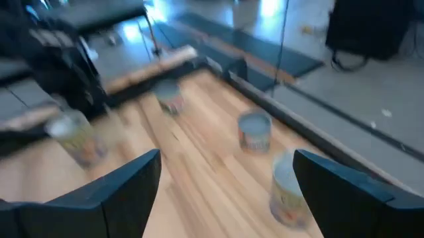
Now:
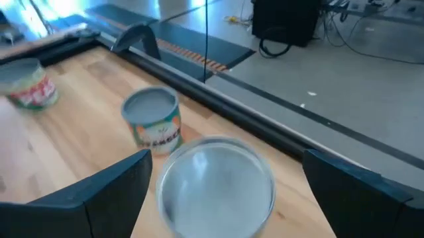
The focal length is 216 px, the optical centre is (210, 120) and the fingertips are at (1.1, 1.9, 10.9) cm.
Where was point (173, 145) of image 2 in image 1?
[263, 149]
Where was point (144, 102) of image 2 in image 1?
[249, 120]
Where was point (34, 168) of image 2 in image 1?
[180, 150]
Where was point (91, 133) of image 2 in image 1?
[209, 134]
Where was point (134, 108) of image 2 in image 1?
[244, 123]
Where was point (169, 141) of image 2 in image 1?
[262, 146]
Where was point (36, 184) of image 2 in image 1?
[184, 159]
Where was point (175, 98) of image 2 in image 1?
[269, 120]
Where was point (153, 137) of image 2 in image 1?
[254, 142]
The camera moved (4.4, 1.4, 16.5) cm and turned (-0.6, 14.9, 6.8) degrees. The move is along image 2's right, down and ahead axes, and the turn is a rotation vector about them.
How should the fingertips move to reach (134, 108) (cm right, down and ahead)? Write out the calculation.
Match in image 1: (244, 123)
Lens distortion: small
With the camera's turn undone = (244, 123) rotated by (0.6, -14.9, -6.8) degrees = (188, 120)
Shift in x = 188 - 134 = 54 px
Pixels from centre = 188 - 210 = -22 px
Depth = (focal length * move right - pixels from centre * move ahead) / shift = (216 * 4.4 - (-22) * 16.5) / 54 = (950.4 - (-363)) / 54 = 1313.4 / 54 = 24.3 cm
Right of the camera = (x - centre x) * depth / focal length = (134 - 210) * 24.3 / 216 = -8.5 cm
Down from the camera = (y - centre y) * depth / focal length = (108 - 120) * 24.3 / 216 = -1.4 cm
From the fingertips = (right, down, depth) - fingertips = (-8.5, -1.4, 24.3) - (1.1, 1.9, 10.9) = (-9.6, -3.3, 13.4) cm
If I closed now, would that point be between the fingertips? no
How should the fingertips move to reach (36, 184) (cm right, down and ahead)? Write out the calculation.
Match in image 1: (184, 159)
Lens distortion: small
With the camera's turn undone = (184, 159) rotated by (0.6, -14.9, -6.8) degrees = (129, 166)
Shift in x = 129 - 36 = 93 px
Pixels from centre = 129 - 210 = -81 px
Depth = (focal length * move right - pixels from centre * move ahead) / shift = (216 * 4.4 - (-81) * 16.5) / 93 = (950.4 - (-1336.5)) / 93 = 2286.9 / 93 = 24.6 cm
Right of the camera: about -20.0 cm
Down from the camera: about 7.3 cm
From the fingertips = (right, down, depth) - fingertips = (-20.0, 7.3, 24.6) - (1.1, 1.9, 10.9) = (-21.1, 5.4, 13.7) cm
If I closed now, would that point be between the fingertips? no
